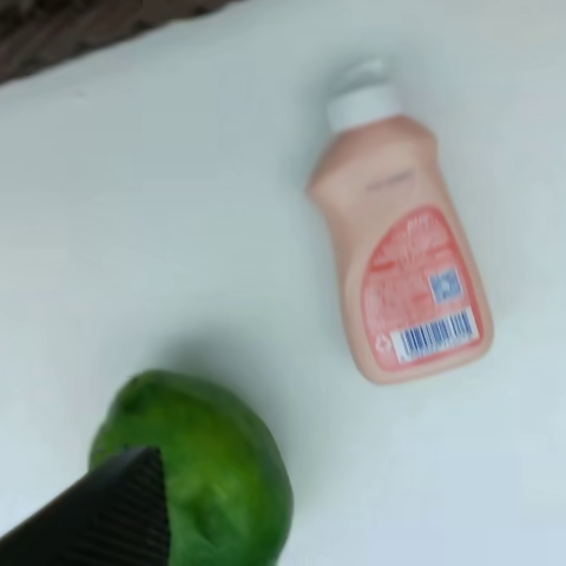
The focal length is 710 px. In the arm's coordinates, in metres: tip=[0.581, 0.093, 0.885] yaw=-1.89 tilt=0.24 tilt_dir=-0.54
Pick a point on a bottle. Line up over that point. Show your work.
Bottle: pixel (418, 318)
Where the gripper would land: (362, 312)
Error right in the image ≈ 0.019 m
Error up in the image ≈ -0.002 m
Image right, in the arm's axes = (cos(yaw), sin(yaw)) = (cos(-1.89), sin(-1.89)) = (-0.314, -0.949)
Image up, in the arm's axes = (-sin(yaw), cos(yaw)) = (0.949, -0.314)
Move = error right × image right + error up × image up = 0.019 × (-0.314, -0.949) + (-0.002) × (0.949, -0.314) = (-0.008, -0.017) m
New position = tip + move = (0.581, 0.093) + (-0.008, -0.017) = (0.573, 0.076) m
Distance to move = √((-0.008)² + (-0.017)²) = 0.019 m
Lined up already (within 0.02 m)? 0.019 < 0.02, so yes
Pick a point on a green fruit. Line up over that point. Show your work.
Green fruit: pixel (225, 476)
Where the gripper would land: (362, 312)
Error right in the image ≈ -0.045 m
Error up in the image ≈ -0.048 m
Image right, in the arm's axes = (cos(yaw), sin(yaw)) = (cos(-1.89), sin(-1.89)) = (-0.314, -0.949)
Image up, in the arm's axes = (-sin(yaw), cos(yaw)) = (0.949, -0.314)
Move = error right × image right + error up × image up = -0.045 × (-0.314, -0.949) + (-0.048) × (0.949, -0.314) = (-0.031, 0.058) m
New position = tip + move = (0.581, 0.093) + (-0.031, 0.058) = (0.550, 0.151) m
Distance to move = √((-0.031)² + 0.058²) = 0.066 m
Lined up already (within 0.02 m)? 0.066 ≥ 0.02, so no
